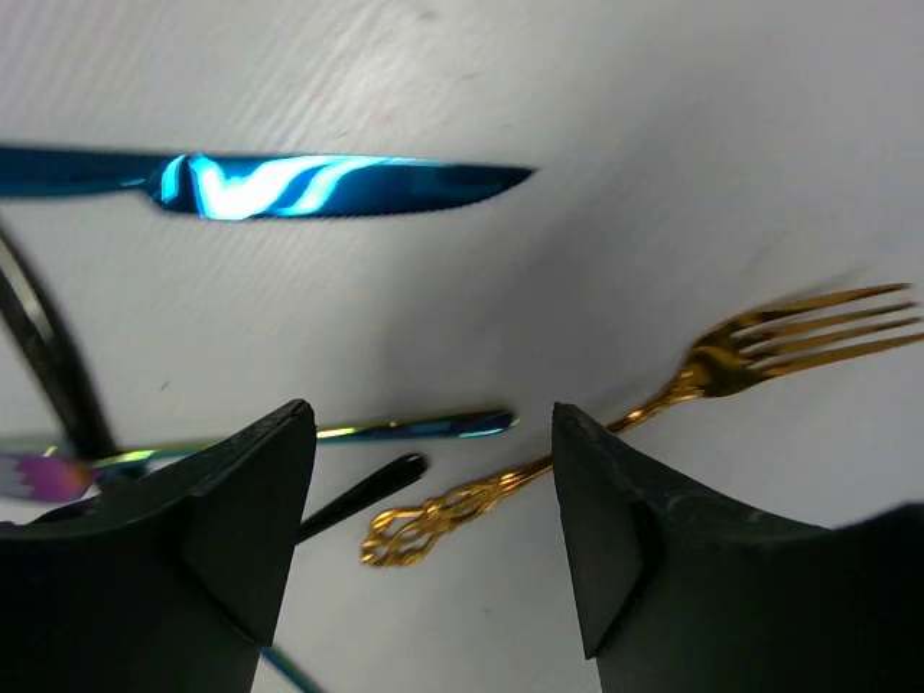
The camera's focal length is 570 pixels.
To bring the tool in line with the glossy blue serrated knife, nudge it left.
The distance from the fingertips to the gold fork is 116 millimetres.
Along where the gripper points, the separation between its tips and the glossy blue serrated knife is 70 millimetres.
